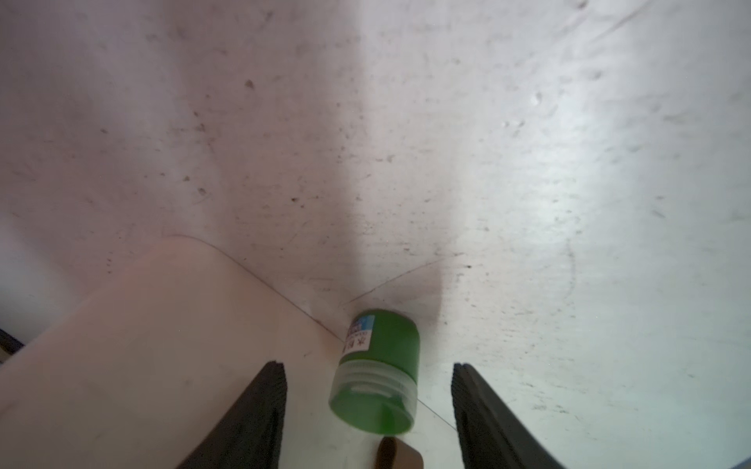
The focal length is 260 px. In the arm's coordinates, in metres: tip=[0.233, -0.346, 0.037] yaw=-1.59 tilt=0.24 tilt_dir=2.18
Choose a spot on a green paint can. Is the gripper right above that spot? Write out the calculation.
Green paint can: at (385, 345)
Going straight down, the gripper lands at: (376, 378)
Error right in the image ≈ 0.002 m
Error up in the image ≈ 0.005 m
Image right, in the arm's axes = (cos(yaw), sin(yaw)) = (cos(-1.59), sin(-1.59)) = (-0.019, -1.000)
Image up, in the arm's axes = (-sin(yaw), cos(yaw)) = (1.000, -0.019)
Move = error right × image right + error up × image up = 0.002 × (-0.019, -1.000) + 0.005 × (1.000, -0.019) = (0.005, -0.002) m
Target = tip + move = (0.233, -0.346) + (0.005, -0.002) = (0.238, -0.348) m
Distance to move = √(0.005² + (-0.002)²) = 0.005 m
Lined up (within 0.02 m)? 0.005 < 0.02, so yes
